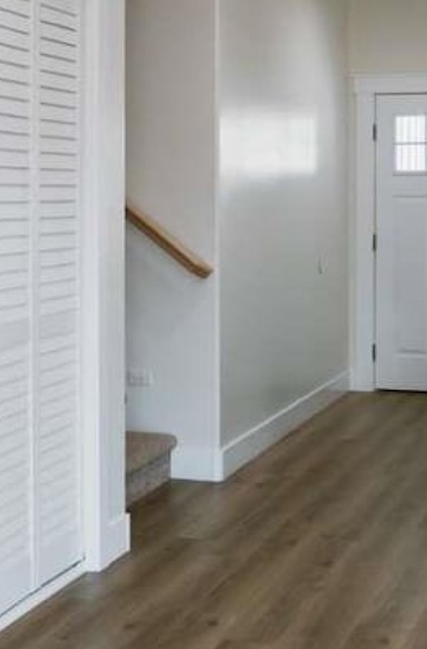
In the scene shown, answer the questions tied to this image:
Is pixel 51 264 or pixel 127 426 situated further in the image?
pixel 127 426

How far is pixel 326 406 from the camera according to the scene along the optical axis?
772 cm

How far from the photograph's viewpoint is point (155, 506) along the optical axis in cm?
538

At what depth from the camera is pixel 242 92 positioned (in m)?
6.03

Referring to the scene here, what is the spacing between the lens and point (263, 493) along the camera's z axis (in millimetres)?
5605

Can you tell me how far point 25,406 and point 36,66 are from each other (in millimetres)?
1017

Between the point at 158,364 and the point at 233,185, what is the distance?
87cm

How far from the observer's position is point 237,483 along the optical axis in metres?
5.78

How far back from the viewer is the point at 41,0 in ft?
13.0

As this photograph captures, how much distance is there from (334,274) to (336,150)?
2.43 feet

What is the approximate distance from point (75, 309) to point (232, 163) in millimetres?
1794

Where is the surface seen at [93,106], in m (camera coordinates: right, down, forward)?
(-0.39, -0.71, 4.29)

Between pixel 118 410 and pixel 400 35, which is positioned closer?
pixel 118 410

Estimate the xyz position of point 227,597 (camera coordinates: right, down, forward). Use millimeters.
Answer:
(43, 841, 4238)

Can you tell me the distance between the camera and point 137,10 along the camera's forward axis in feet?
18.8

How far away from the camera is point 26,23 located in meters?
3.88

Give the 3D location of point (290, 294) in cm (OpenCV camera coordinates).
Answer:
(40, -16, 694)

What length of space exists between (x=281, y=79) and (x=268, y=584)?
10.1 ft

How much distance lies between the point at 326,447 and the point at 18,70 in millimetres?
3237

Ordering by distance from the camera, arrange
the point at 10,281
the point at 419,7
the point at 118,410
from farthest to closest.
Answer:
the point at 419,7 → the point at 118,410 → the point at 10,281

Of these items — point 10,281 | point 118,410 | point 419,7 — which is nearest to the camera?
point 10,281

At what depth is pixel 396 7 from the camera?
26.4 feet

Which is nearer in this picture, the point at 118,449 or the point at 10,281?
the point at 10,281
